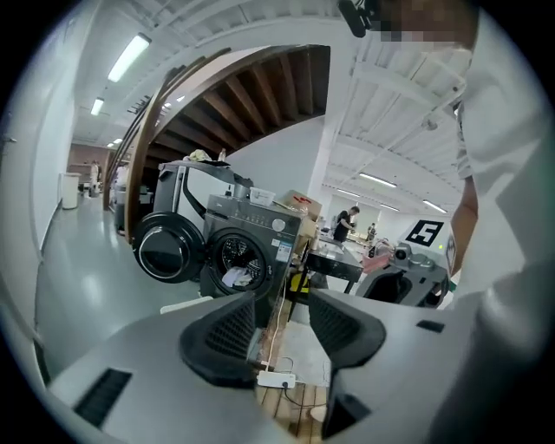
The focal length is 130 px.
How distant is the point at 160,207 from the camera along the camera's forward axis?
36.57 inches

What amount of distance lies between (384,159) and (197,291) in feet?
12.83

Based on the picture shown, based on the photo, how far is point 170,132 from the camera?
1.17 m

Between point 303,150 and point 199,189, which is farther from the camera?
point 303,150

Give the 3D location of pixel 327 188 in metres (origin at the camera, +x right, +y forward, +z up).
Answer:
(1.845, 4.700, 1.362)

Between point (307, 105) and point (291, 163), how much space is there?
93.9 cm

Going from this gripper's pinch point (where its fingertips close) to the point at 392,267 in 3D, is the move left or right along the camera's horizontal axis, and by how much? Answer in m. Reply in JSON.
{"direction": "right", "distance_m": 0.180}

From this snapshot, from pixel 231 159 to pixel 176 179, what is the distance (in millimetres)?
1504

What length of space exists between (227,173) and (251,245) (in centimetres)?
77.1

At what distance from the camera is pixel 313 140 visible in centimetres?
191.7

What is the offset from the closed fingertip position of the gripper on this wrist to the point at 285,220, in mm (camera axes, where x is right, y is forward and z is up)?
(27, 548, 72)

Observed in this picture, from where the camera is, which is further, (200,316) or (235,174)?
(235,174)

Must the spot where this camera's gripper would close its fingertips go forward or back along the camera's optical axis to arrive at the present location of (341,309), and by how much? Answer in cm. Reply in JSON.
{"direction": "back", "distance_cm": 5.0}

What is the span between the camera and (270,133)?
76.75 inches

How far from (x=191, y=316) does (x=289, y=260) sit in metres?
0.65

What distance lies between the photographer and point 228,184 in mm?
1145

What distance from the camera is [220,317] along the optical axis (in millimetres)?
60

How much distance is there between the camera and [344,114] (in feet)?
5.44

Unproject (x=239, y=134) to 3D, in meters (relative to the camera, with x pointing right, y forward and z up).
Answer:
(-0.620, 1.794, 1.427)

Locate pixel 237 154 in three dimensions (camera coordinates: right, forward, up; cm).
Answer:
(-74.9, 212.9, 125.5)

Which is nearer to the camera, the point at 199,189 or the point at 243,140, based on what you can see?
the point at 199,189

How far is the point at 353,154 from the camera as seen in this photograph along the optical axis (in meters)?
2.81

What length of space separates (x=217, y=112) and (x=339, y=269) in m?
2.15

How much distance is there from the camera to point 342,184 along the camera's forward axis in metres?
4.52

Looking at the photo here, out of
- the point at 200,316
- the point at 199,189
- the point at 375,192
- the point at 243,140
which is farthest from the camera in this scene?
the point at 375,192

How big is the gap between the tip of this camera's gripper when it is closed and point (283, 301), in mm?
1234

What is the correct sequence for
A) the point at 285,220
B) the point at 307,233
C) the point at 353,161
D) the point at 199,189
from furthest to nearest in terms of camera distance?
the point at 353,161, the point at 307,233, the point at 199,189, the point at 285,220
